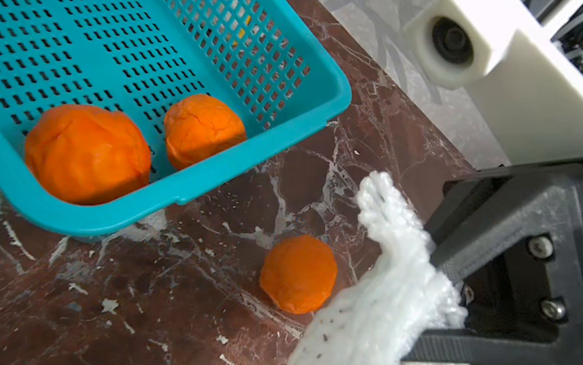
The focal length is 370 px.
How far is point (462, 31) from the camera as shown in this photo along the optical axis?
12.8 cm

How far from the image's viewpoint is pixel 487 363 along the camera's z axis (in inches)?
4.50

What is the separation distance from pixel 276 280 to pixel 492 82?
19.8cm

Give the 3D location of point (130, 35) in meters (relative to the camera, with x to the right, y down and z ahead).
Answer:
(-0.158, -0.134, 0.383)

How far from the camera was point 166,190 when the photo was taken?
0.646ft

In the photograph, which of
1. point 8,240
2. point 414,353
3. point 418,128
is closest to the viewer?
point 414,353

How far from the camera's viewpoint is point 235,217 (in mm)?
333

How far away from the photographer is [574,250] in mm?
114

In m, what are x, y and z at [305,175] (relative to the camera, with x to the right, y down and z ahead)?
(0.016, -0.006, 0.400)

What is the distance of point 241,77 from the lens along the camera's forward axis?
38.5 cm

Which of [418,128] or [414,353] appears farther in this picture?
[418,128]

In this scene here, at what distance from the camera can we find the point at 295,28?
0.340m

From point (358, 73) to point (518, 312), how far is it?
1.577 ft

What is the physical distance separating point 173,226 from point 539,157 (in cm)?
25.4

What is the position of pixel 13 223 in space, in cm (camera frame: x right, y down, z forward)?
(-18.5, 2.7, 25.3)

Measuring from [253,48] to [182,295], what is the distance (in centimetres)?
22.7

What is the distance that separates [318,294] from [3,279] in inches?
8.11

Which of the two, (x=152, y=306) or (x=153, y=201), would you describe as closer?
(x=153, y=201)

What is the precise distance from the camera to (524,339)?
0.116 meters

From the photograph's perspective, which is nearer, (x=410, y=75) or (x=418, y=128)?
(x=418, y=128)

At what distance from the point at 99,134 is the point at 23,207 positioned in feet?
0.261

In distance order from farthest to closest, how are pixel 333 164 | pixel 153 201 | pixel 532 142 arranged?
pixel 333 164 → pixel 153 201 → pixel 532 142

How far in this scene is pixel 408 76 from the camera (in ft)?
2.181
